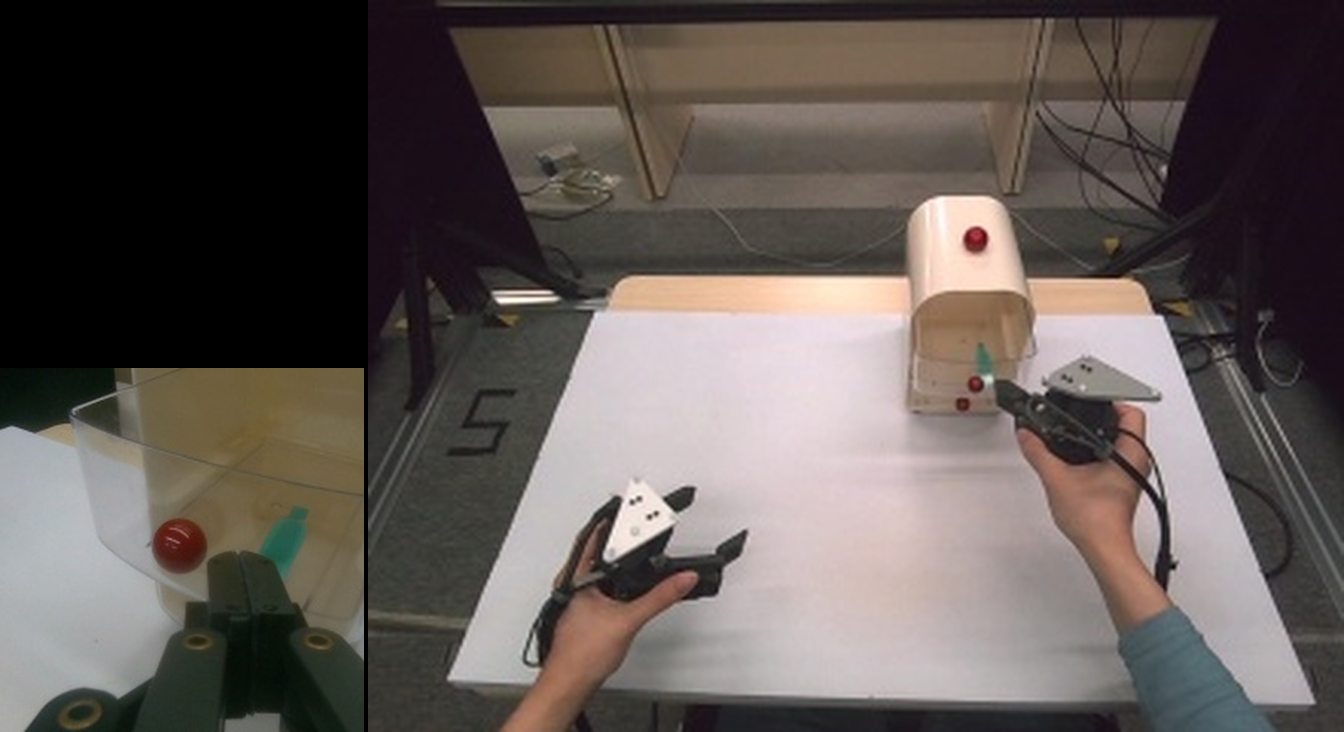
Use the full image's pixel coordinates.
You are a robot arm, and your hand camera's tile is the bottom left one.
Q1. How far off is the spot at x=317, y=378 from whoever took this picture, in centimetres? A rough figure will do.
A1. 25 cm.

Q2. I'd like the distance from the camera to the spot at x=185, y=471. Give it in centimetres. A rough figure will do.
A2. 9 cm.

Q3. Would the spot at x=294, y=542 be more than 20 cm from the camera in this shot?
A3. No.

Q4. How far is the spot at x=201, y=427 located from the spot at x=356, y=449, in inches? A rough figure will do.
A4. 5 in.

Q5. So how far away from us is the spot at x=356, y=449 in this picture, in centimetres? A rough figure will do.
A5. 26 cm.

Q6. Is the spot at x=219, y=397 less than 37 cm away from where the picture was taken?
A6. Yes.

